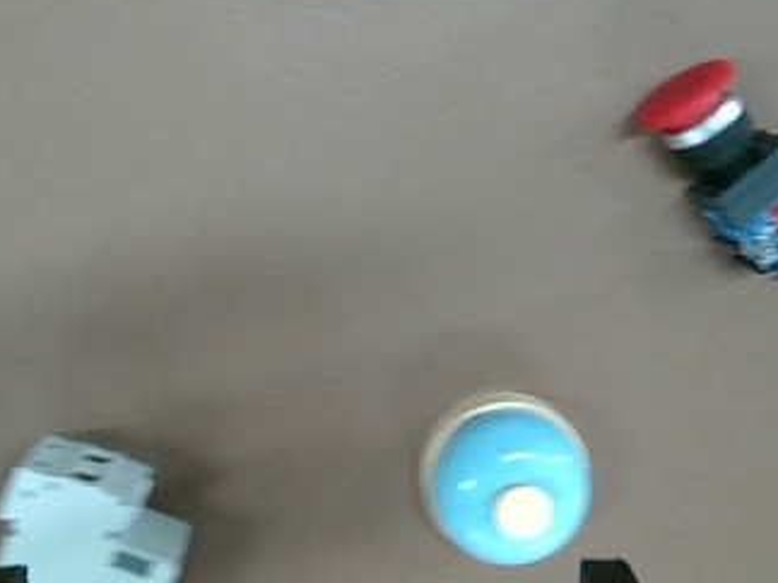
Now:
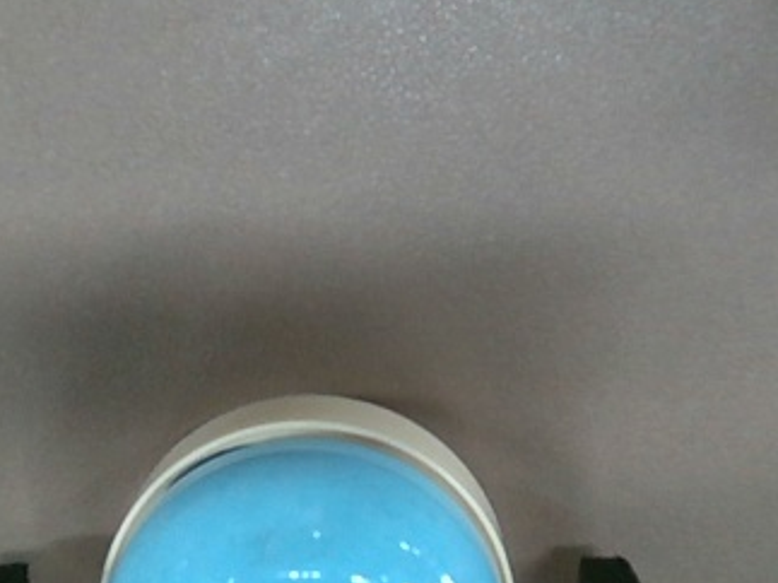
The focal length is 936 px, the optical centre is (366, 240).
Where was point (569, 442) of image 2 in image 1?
[601, 404]
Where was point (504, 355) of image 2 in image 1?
[575, 371]
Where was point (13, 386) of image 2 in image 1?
[379, 395]
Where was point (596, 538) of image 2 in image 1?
[613, 442]
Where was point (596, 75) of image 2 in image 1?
[608, 261]
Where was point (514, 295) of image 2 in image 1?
[578, 348]
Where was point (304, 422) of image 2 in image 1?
[503, 403]
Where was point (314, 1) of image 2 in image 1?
[499, 238]
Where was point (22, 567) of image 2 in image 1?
on the gripper
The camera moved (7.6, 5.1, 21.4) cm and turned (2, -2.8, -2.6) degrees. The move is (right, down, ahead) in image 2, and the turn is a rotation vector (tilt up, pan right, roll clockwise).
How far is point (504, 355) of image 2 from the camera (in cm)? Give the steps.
In image 1: (575, 371)
Lens distortion: small
With the camera's turn undone = (575, 371) rotated by (-2, 2.8, 2.6) degrees = (618, 417)
Parallax in x = 618 − 504 = 114 px
Pixels from centre = 618 − 366 = 252 px
Depth = (focal length × move right − pixels from centre × move ahead) / parallax = (936 × 7.6 − 252 × 21.4) / 114 = (7113.6 − 5392.8) / 114 = 1720.8 / 114 = 15.1 cm
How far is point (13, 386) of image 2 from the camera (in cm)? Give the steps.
In image 1: (379, 395)
Lens distortion: small
With the camera's turn undone = (379, 395) rotated by (-2, 2.8, 2.6) degrees = (417, 431)
Parallax in x = 417 − 13 = 404 px
Pixels from centre = 417 − 366 = 51 px
Depth = (focal length × move right − pixels from centre × move ahead) / parallax = (936 × 7.6 − 51 × 21.4) / 404 = (7113.6 − 1091.4) / 404 = 6022.2 / 404 = 14.9 cm
